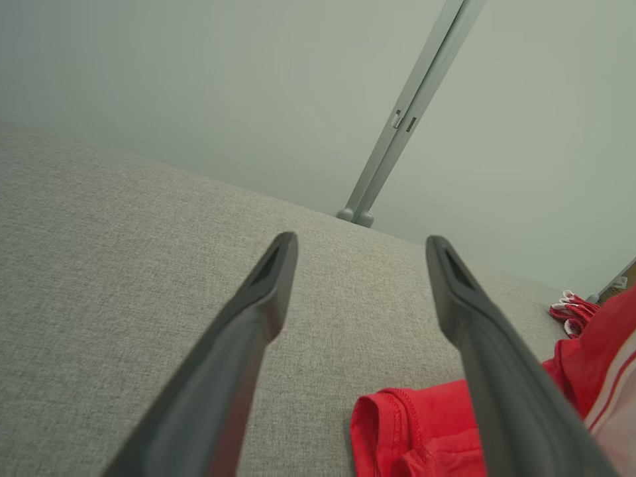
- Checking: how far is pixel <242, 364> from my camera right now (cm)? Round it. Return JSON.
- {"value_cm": 7}
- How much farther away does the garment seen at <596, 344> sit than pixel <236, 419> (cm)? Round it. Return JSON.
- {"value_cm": 13}
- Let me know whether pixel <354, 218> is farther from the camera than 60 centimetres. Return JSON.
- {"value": true}
